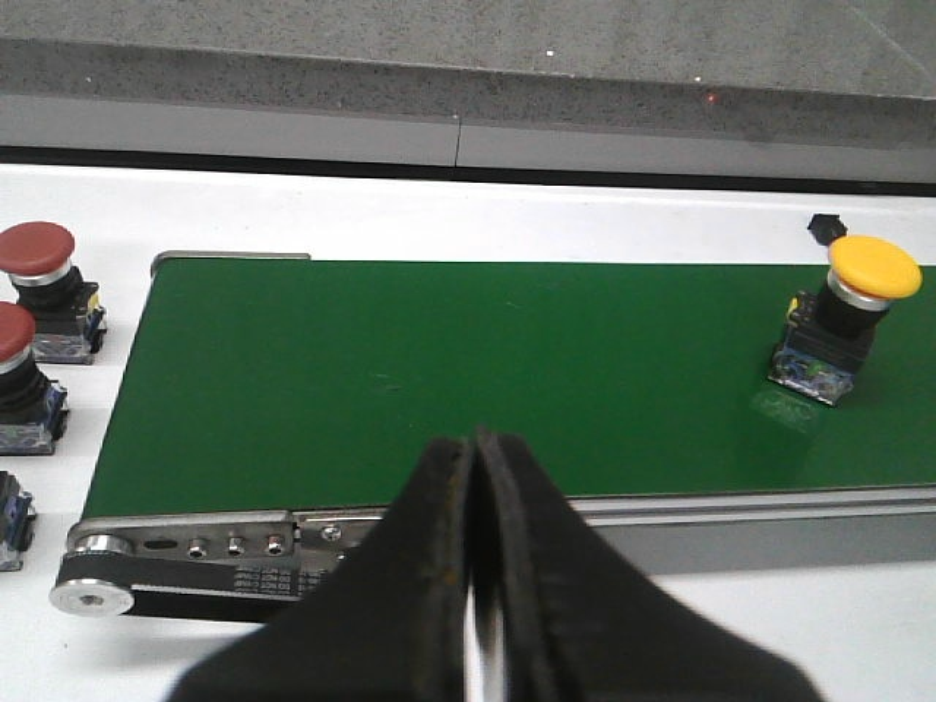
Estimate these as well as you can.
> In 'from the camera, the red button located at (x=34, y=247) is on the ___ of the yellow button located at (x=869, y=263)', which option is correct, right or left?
Left
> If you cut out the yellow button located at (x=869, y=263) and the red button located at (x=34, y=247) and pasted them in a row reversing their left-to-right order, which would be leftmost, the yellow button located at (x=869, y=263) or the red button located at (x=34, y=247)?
The yellow button
